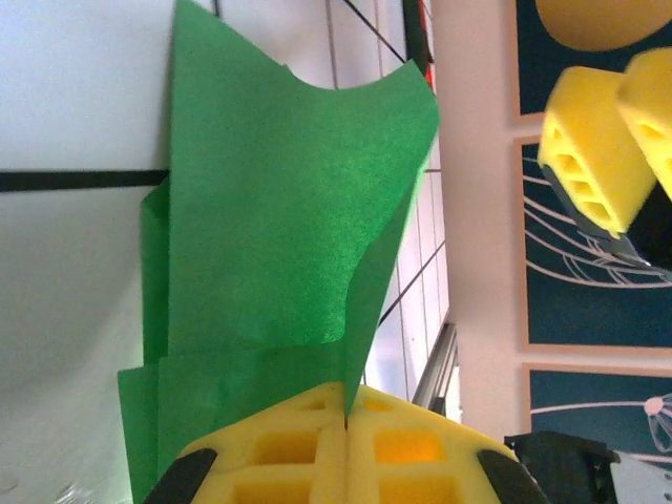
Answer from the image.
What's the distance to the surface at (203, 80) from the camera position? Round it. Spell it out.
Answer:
Twelve centimetres
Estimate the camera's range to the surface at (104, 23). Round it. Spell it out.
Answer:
Nine centimetres
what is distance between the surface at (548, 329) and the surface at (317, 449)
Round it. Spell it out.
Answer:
Sixty-seven centimetres
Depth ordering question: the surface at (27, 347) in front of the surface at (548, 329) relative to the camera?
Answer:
Yes
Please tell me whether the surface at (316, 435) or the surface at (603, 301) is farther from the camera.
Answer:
The surface at (603, 301)
